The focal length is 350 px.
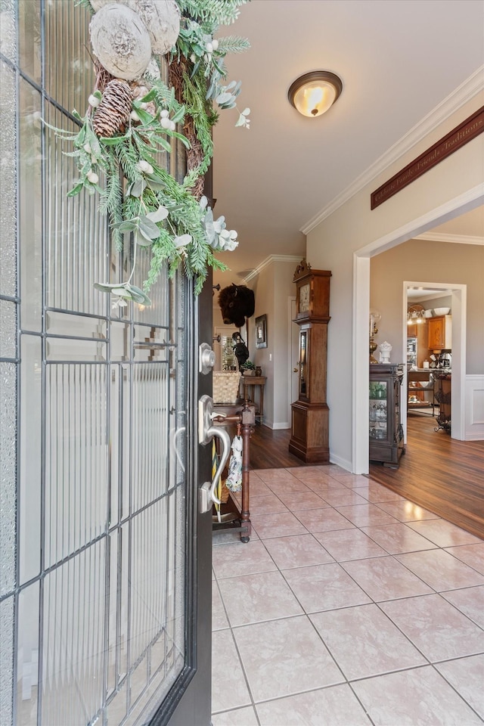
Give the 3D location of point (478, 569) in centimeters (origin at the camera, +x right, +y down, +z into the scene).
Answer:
(132, 116, 195)

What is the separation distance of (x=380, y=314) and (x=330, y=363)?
136 cm

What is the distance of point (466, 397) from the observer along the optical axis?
520cm

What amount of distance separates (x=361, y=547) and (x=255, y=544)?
658mm

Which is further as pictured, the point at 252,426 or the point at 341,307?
the point at 341,307

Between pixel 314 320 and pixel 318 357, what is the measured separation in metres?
0.44

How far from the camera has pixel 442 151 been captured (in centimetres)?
250

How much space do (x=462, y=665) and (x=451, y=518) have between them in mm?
1448

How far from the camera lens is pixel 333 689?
4.05 feet

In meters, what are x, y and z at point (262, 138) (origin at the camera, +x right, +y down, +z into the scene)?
(0.16, -1.79, 2.79)

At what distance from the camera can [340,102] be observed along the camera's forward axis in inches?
93.6

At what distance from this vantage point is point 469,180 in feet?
7.48

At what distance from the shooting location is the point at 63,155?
1.95 feet

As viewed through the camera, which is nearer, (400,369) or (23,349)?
(23,349)

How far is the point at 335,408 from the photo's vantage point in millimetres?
3980

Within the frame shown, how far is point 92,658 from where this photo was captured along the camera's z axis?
68 centimetres

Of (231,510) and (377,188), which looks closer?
(231,510)

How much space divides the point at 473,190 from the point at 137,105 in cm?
246

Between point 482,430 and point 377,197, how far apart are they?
13.2ft

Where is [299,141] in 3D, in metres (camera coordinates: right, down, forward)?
(0.46, -1.80, 2.82)

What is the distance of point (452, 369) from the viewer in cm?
536

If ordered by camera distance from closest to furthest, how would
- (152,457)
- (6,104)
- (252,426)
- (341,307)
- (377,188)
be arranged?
(6,104) < (152,457) < (252,426) < (377,188) < (341,307)

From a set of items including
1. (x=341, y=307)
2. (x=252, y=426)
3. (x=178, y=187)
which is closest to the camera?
(x=178, y=187)
